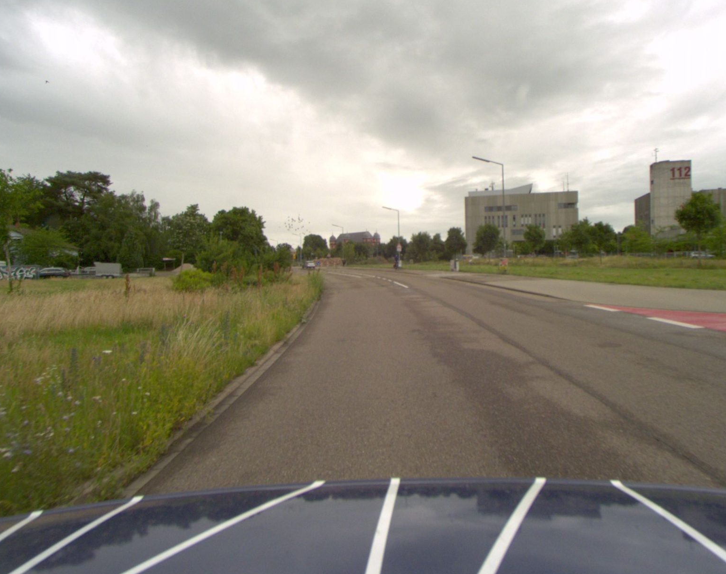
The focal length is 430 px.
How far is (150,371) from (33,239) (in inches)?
2462

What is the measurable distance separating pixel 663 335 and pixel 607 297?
7.08 metres

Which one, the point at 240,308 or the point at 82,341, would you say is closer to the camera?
the point at 82,341

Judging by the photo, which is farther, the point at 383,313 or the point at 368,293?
the point at 368,293

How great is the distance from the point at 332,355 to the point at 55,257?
63.2m

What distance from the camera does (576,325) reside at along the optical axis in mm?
9491

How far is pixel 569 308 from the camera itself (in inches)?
492

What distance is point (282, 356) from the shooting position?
26.6 ft

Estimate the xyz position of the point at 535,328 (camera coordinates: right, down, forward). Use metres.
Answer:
(3.92, 0.94, 9.44)

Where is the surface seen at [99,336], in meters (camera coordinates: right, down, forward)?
(-5.30, 0.98, 9.26)

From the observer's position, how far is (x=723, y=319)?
9.39 metres

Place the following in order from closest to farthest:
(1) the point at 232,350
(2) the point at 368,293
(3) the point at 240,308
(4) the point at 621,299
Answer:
(1) the point at 232,350, (3) the point at 240,308, (4) the point at 621,299, (2) the point at 368,293

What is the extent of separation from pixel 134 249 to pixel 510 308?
195 feet

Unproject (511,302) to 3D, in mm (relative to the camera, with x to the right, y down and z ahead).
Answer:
(5232, 550, 14636)

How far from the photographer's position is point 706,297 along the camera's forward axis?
504 inches

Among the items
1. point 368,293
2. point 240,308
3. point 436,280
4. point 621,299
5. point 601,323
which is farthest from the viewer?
point 436,280

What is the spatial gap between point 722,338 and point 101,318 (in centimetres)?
1244

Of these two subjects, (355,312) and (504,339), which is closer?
(504,339)

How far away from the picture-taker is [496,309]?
1308 centimetres

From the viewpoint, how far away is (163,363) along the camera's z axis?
19.1 ft

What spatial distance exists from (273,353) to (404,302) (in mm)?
8961

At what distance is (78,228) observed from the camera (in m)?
82.1

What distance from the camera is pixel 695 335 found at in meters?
7.61
